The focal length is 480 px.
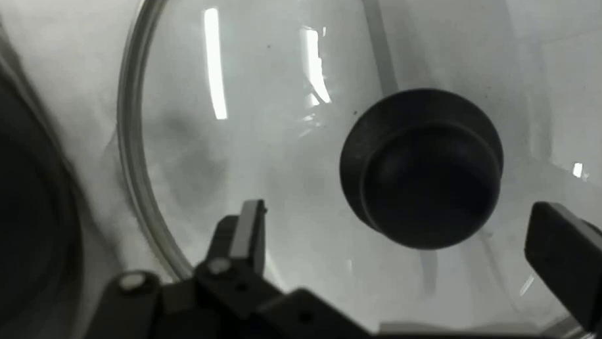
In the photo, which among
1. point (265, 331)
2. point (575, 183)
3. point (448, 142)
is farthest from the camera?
point (575, 183)

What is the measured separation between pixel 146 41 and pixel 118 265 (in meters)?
0.110

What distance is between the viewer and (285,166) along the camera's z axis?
0.220 m

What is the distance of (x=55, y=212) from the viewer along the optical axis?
202 millimetres

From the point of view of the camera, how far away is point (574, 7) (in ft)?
0.623

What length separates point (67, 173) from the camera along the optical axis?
221 mm

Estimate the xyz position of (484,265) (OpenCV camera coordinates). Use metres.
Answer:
(0.087, 0.046, 0.229)

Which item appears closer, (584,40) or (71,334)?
(584,40)

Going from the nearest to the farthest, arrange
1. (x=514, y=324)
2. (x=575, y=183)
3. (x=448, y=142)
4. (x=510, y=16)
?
(x=448, y=142), (x=510, y=16), (x=575, y=183), (x=514, y=324)

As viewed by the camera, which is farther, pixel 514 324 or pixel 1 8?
pixel 514 324

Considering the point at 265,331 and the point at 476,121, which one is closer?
the point at 265,331

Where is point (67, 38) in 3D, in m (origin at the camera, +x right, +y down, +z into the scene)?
(-0.101, -0.057, 0.208)

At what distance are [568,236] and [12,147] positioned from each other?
0.193 metres

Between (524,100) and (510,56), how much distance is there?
0.020 metres

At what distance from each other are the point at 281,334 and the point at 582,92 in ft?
0.580

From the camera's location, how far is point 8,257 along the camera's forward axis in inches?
6.58

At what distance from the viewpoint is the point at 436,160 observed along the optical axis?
157 millimetres

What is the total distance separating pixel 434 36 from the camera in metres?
0.198

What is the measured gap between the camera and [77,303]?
233 mm

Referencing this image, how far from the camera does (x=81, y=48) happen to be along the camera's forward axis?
209mm

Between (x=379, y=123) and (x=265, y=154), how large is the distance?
2.53 inches

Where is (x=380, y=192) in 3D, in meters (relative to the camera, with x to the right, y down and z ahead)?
(0.027, 0.008, 0.164)

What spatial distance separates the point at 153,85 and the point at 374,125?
3.99 inches
